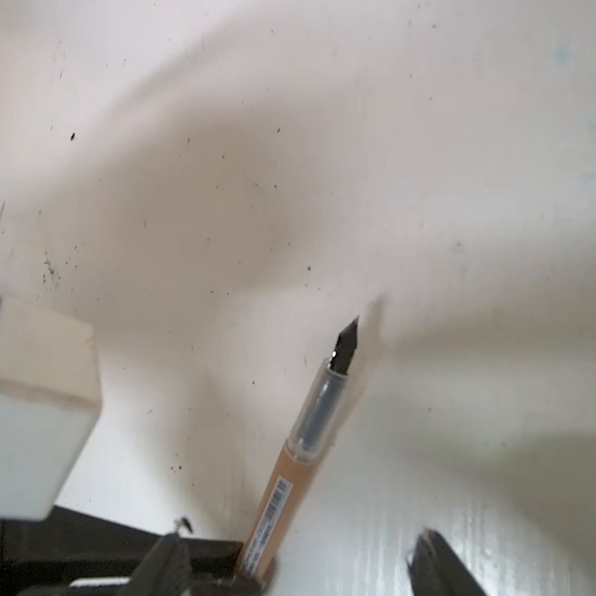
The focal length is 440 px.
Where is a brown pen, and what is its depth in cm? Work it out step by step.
Location: (317, 420)
Edges: (247, 576), (357, 328)
Apparent size = √((357 - 247)² + (576 - 328)²) = 271 px
Actual size ≈ 9.3 cm
Depth = focal length · actual size / apparent size = 440 · 9.3 / 271 = 15.1 cm
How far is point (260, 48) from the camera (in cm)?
18.5
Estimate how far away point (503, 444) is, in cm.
11.0
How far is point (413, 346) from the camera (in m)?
0.13
